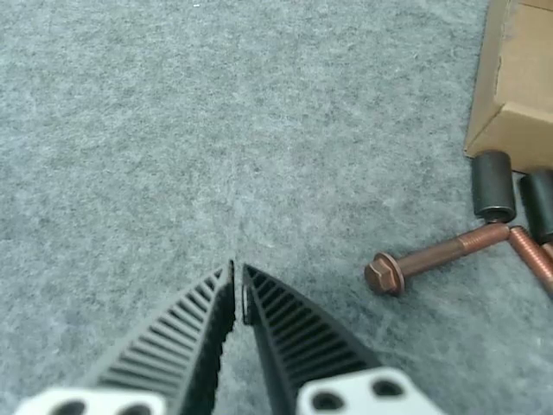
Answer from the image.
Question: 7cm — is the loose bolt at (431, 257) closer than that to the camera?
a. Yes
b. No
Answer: b.

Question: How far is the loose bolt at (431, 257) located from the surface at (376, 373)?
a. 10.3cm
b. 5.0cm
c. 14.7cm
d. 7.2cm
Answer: a.

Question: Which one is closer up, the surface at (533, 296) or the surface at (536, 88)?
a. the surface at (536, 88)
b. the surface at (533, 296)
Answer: b.

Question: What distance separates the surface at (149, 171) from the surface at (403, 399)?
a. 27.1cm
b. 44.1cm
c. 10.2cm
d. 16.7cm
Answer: d.

